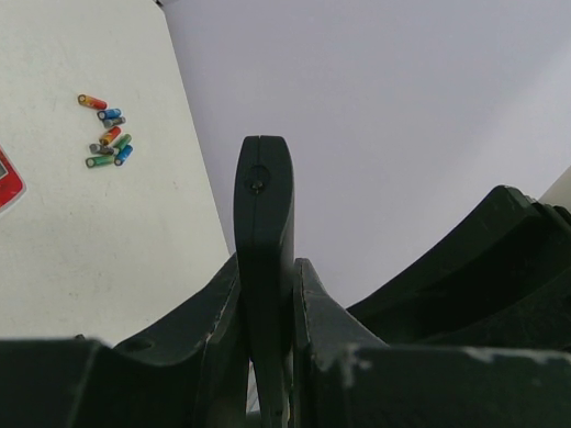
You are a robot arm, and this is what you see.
Guess how far point column 138, row 86 is from the lens. Round it. Tell me briefly.
About 25 inches from the camera.
Guess how far point column 446, row 262 is from the lens. Round it. Tell me briefly.
About 7 inches from the camera.
Guess how far point column 570, row 63 is from the lens. Round it. Tell me briefly.
About 31 inches from the camera.
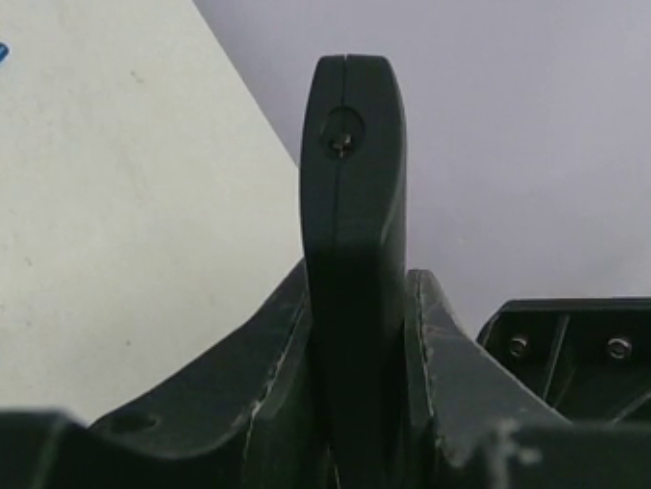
Guess how far point column 442, row 58 is from the lens. Round it. Tell me briefly.
About 31 inches from the camera.
Guess how far point column 274, row 428 is from the lens. Round it. Tell me briefly.
About 3 inches from the camera.
Guess how far point column 580, row 8 is from the lens. Round it. Tell me briefly.
About 29 inches from the camera.
